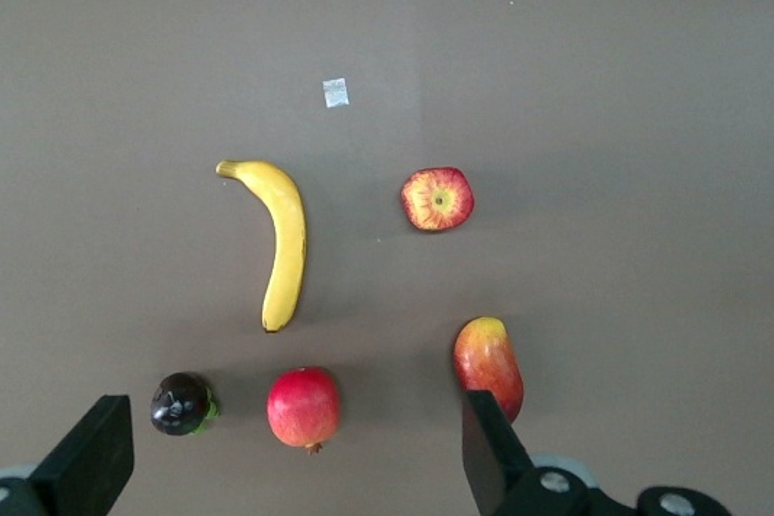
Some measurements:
Q: right or left: where does the banana at column 279, row 241 have to go to get to the apple at column 438, row 200?
A: Right.
Q: Gripper should avoid the apple at column 438, row 200. Up or down in the image?
A: Down.
